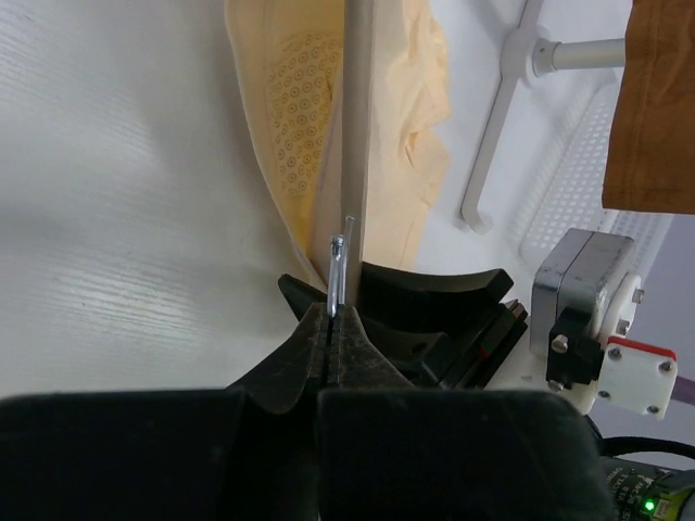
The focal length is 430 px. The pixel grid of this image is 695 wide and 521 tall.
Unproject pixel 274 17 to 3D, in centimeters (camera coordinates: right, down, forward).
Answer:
(-4.2, -13.6, 23.0)

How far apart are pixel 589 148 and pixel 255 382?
614 mm

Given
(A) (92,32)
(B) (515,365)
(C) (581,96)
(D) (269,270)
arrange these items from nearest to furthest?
(B) (515,365) < (A) (92,32) < (D) (269,270) < (C) (581,96)

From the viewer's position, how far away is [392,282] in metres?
0.237

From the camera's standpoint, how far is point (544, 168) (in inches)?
22.10

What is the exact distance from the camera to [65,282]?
0.742 ft

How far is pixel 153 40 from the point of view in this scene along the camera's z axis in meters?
0.222

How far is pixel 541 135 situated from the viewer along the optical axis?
1.736ft

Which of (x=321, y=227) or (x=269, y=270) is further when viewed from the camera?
(x=269, y=270)

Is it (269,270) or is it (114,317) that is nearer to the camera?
(114,317)

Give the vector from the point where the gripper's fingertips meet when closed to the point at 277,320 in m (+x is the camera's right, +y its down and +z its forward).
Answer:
(-0.051, 0.026, 0.182)

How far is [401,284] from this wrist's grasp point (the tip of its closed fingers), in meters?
0.091

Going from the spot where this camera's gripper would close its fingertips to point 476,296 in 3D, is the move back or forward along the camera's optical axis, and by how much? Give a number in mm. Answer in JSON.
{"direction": "forward", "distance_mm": 56}

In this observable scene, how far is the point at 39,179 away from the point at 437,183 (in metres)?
0.316

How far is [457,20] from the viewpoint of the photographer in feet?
1.218

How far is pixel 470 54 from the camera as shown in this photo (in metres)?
0.396

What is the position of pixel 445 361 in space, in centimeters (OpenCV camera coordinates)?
(4.0, 4.0, 17.7)

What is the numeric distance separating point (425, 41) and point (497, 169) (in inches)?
6.78

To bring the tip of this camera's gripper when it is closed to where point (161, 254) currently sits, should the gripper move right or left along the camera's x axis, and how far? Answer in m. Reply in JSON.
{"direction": "left", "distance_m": 0.109}

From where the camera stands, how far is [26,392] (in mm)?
228

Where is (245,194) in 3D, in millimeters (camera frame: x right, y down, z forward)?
(-70, -48, 283)

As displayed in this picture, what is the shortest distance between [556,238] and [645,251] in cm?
26.0

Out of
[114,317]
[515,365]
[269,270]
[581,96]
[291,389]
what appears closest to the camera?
[291,389]

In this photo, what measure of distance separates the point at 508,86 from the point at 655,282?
0.521 m

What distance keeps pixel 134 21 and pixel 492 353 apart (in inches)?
9.42

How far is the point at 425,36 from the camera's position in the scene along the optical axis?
33.4 centimetres

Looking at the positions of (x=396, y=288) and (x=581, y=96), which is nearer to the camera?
(x=396, y=288)
